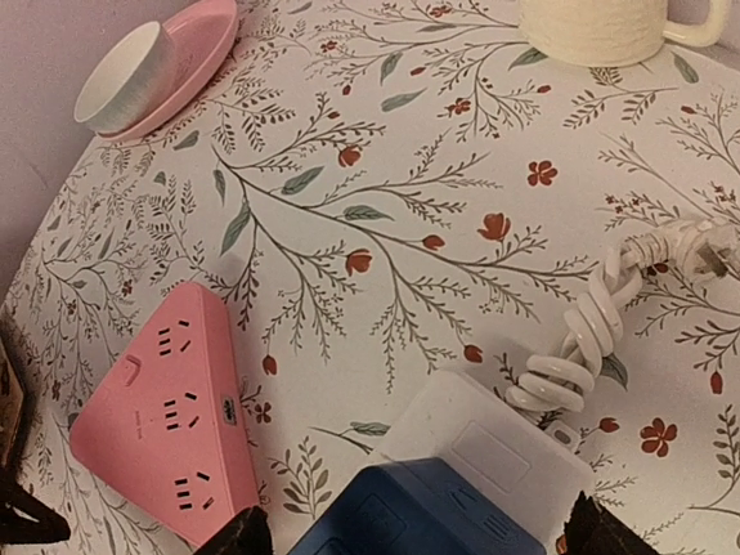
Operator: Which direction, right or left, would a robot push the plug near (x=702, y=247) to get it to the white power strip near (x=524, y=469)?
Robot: left
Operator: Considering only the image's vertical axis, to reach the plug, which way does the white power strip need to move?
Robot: up
